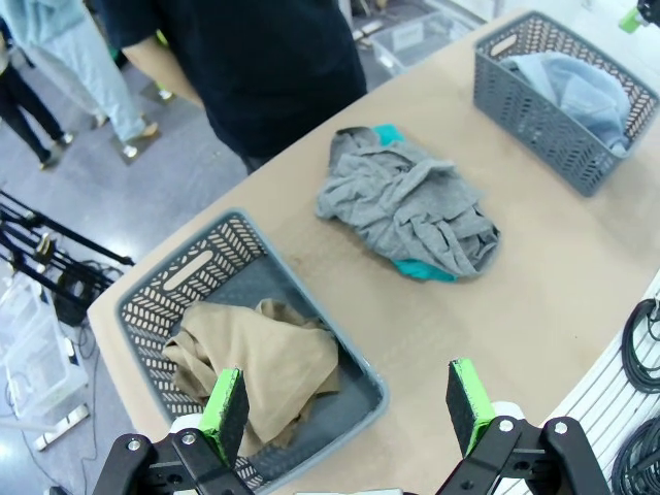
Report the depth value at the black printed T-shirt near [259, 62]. approx. 58.9 centimeters
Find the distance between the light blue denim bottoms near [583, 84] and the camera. approx. 43.9 centimeters
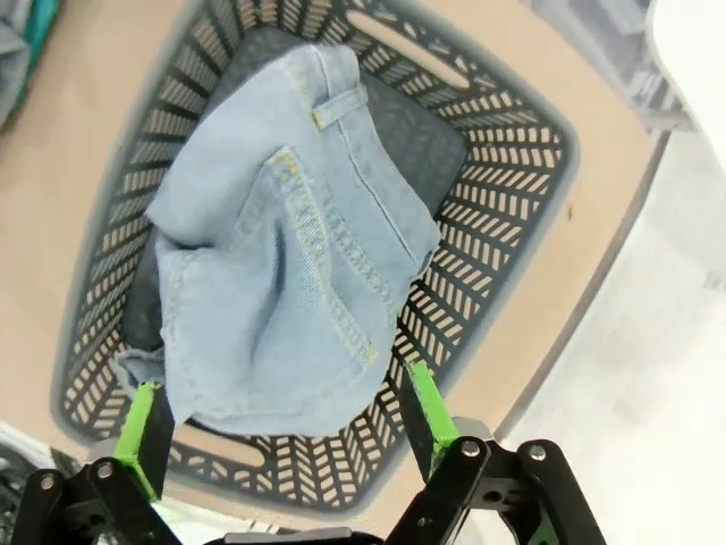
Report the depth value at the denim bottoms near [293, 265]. approx. 18.4 centimeters
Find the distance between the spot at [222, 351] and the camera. approx. 19.9 centimeters
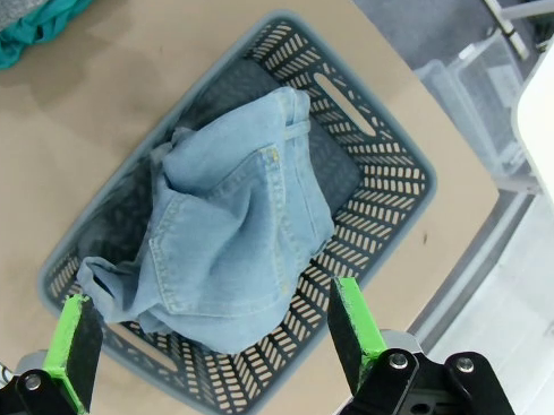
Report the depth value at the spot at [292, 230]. approx. 35.7 centimeters
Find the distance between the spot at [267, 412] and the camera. approx. 48.2 centimeters
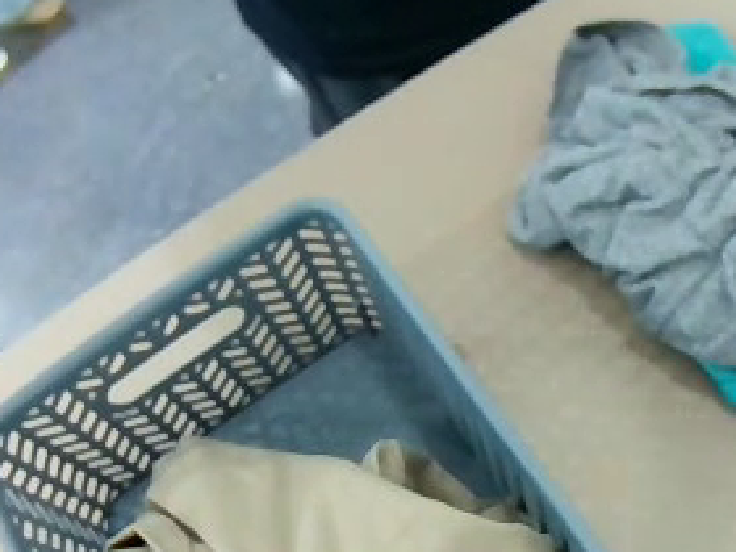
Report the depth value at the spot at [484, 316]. approx. 54.6 centimeters
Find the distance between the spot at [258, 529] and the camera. approx. 39.7 centimeters
